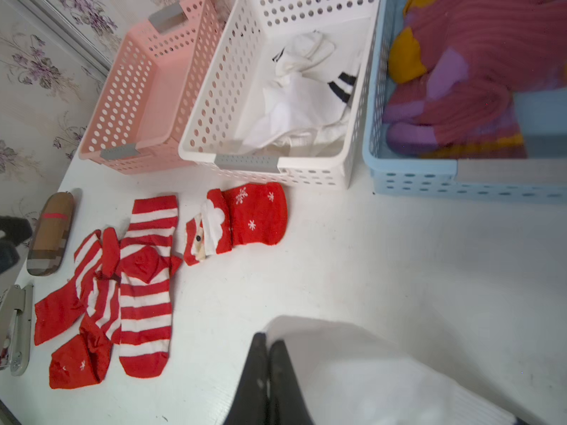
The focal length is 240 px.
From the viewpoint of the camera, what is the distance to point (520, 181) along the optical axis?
6.85 inches

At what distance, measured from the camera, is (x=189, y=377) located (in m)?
0.284

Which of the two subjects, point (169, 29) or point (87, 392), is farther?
point (169, 29)

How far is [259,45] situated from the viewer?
41.2 cm

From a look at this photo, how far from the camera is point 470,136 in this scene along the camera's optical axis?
9.44 inches

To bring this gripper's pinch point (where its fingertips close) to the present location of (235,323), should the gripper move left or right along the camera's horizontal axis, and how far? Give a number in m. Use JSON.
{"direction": "left", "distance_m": 0.051}

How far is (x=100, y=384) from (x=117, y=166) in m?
0.325

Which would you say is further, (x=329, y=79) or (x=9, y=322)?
(x=9, y=322)

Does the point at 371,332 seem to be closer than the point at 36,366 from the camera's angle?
Yes

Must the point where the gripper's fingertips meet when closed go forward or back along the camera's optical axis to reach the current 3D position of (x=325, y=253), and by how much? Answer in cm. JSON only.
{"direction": "forward", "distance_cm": 18.2}

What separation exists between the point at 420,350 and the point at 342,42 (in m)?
0.379

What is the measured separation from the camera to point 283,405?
0.062 m

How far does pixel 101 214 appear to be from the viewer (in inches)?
17.39

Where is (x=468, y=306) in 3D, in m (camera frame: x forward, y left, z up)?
(0.222, -0.160, -0.077)

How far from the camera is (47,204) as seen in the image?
447 millimetres

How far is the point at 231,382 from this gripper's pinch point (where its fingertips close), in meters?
0.220

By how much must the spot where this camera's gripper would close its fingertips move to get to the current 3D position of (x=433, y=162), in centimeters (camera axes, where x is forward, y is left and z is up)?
(9.2, -11.8, 8.5)

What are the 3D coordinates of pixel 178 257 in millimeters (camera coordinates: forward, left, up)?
(347, 158, -63)

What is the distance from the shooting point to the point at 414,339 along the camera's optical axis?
0.227 m

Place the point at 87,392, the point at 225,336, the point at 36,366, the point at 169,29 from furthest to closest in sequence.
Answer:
1. the point at 169,29
2. the point at 36,366
3. the point at 87,392
4. the point at 225,336

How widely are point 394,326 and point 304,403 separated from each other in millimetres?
205

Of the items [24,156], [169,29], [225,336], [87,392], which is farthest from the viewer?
[24,156]

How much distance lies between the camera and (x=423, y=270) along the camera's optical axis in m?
0.241

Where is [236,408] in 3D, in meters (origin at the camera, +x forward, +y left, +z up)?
(0.060, 0.012, -0.046)

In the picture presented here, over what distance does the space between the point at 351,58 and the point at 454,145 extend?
0.190 m

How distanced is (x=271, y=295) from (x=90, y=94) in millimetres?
749

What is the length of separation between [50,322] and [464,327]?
0.581 m
